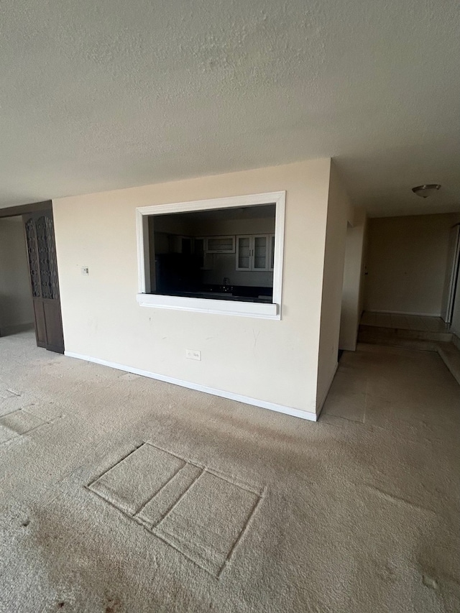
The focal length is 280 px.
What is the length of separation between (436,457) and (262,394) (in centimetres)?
140

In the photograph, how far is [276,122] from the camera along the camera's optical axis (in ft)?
5.40

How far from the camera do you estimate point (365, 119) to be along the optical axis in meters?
1.58

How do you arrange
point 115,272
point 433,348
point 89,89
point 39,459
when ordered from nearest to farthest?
point 89,89, point 39,459, point 115,272, point 433,348

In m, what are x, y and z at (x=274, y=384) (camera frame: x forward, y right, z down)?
(2.71, 0.42, 0.74)

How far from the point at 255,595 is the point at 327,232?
2.28m

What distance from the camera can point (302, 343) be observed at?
99.3 inches

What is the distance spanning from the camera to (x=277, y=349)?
2.65 meters

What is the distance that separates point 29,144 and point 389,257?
6396 mm

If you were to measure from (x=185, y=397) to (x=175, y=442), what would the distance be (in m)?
0.77

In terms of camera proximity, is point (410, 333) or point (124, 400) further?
point (410, 333)

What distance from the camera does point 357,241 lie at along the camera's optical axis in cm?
419

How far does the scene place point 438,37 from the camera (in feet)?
3.26

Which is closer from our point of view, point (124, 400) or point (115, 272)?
point (124, 400)

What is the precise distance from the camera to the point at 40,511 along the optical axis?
1.60 metres

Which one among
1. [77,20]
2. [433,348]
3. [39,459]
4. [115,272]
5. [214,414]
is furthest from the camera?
[433,348]

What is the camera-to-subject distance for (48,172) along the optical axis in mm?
2617

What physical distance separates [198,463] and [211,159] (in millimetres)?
2296

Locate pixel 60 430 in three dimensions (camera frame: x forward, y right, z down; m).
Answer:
(2.37, -1.41, 1.03)

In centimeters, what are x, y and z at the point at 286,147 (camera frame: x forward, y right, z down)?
(202, 40, -112)

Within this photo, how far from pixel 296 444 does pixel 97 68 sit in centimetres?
254

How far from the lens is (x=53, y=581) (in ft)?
4.09

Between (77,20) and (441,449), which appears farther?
(441,449)
